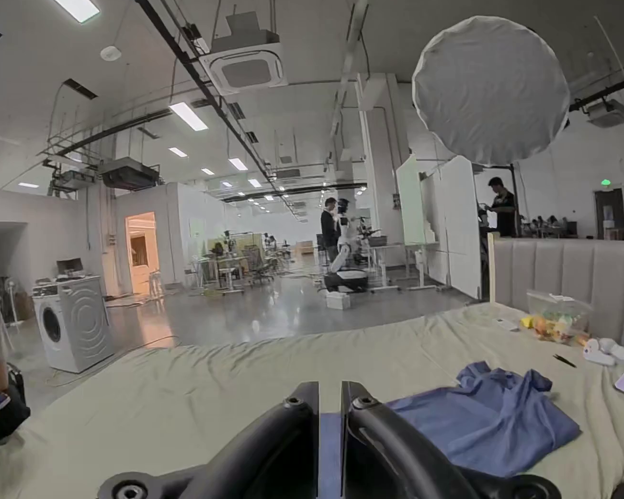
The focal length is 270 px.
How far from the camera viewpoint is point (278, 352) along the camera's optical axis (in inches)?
41.43

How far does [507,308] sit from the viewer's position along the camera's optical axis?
1094 mm

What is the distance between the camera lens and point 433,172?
150.52 inches

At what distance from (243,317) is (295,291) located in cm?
168.5

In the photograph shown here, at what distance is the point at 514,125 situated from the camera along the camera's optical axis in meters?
1.06

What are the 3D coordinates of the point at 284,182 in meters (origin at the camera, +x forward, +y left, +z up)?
(8.197, 0.859, 2.041)

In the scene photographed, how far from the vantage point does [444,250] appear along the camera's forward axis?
146.17 inches

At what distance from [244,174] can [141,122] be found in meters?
3.96

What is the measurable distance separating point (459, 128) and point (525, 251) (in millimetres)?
741

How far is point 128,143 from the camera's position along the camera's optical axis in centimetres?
627.8

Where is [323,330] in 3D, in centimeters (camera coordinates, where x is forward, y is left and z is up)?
(271.4, -11.4, -83.0)

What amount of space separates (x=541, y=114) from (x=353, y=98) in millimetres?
6649

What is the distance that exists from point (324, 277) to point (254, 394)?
370.1cm

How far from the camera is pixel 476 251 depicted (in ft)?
8.87

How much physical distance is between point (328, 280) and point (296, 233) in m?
3.90

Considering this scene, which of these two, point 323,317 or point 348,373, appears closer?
point 348,373

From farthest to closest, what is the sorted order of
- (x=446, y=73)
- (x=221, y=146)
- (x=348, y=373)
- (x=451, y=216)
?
(x=221, y=146)
(x=451, y=216)
(x=446, y=73)
(x=348, y=373)

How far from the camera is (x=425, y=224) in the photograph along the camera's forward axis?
3.97 m

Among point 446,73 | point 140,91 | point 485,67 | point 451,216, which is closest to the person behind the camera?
point 485,67

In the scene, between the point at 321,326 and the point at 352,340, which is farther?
the point at 321,326

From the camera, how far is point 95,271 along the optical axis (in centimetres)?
587.4

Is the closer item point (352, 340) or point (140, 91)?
point (352, 340)

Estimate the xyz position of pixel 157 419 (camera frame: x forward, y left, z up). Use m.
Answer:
(0.581, 0.439, -0.462)
